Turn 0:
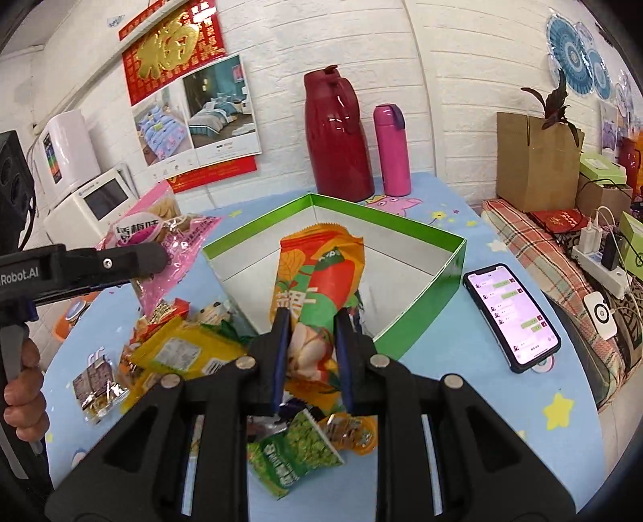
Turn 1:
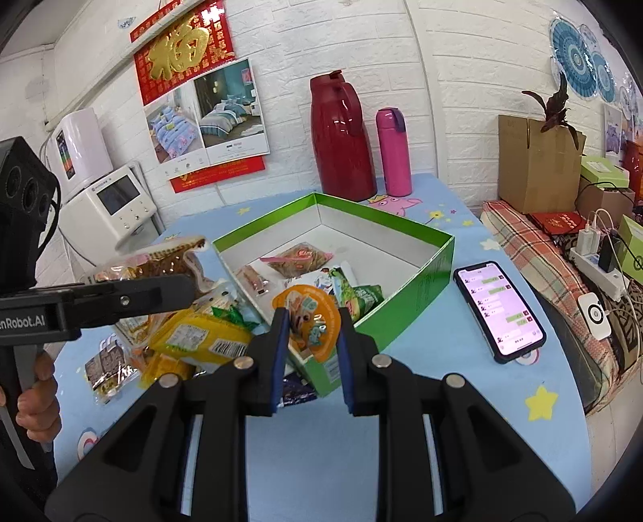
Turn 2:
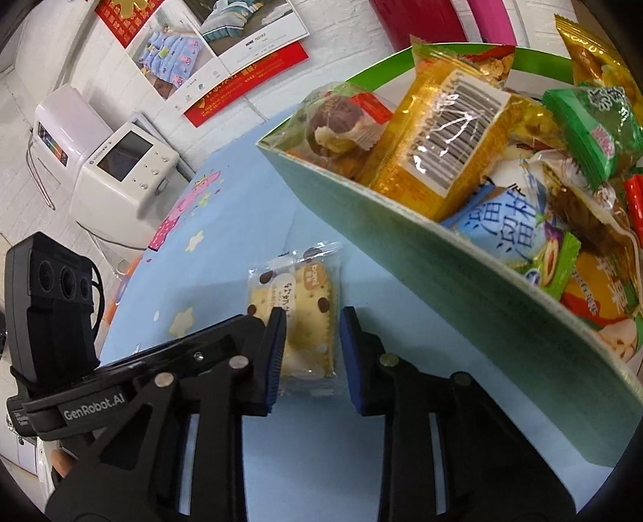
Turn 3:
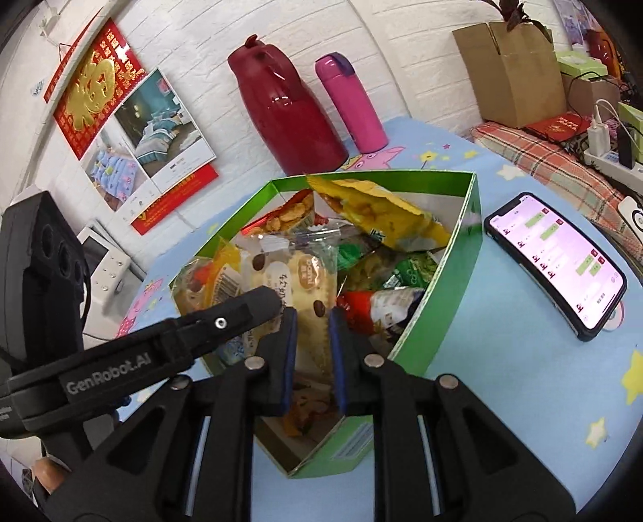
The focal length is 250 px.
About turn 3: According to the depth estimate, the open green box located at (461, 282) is 0.143 m from the camera.
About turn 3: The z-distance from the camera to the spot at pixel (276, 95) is 0.359 m.
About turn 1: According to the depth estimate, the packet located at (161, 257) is 0.123 m from the camera.
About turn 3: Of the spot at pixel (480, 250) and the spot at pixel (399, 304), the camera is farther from the spot at pixel (480, 250).
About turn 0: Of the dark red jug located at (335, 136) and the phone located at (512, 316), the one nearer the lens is the phone.
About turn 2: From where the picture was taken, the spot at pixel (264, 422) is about 0.113 m away.
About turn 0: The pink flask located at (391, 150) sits 0.450 m from the camera.
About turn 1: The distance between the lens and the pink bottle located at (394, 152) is 0.470 m.
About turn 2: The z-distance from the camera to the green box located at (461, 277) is 0.056 m.
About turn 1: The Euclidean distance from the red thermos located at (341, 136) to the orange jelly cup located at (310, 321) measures 0.469 m.
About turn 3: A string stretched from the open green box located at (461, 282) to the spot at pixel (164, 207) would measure 0.695 m.
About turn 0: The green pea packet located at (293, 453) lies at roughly 0.126 m from the camera.
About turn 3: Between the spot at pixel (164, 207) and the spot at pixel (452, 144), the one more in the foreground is the spot at pixel (452, 144).
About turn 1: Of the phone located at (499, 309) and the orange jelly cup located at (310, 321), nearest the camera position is the orange jelly cup.
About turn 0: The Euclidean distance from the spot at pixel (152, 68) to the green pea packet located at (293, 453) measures 0.882 m.
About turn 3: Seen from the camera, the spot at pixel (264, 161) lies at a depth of 0.557 m.
